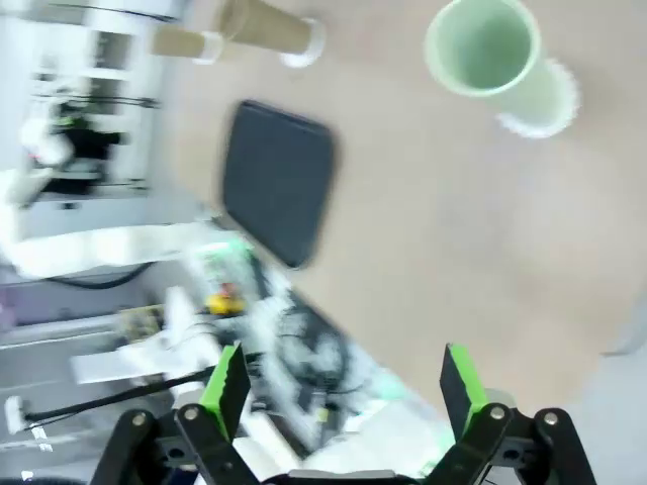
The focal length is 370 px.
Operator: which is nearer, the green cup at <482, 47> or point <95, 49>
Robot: green cup at <482, 47>
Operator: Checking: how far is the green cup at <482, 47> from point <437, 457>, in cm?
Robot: 65.1
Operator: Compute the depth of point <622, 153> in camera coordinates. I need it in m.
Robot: 0.264
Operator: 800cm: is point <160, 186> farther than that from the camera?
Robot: No
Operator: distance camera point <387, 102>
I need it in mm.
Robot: 467
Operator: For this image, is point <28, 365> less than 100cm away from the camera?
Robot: No
